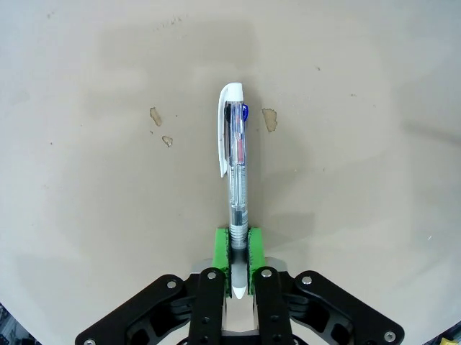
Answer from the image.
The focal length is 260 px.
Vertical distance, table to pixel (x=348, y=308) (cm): 6.9
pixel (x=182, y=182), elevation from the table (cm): 0.0
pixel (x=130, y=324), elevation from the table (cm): 7.3
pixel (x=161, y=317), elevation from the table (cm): 6.1
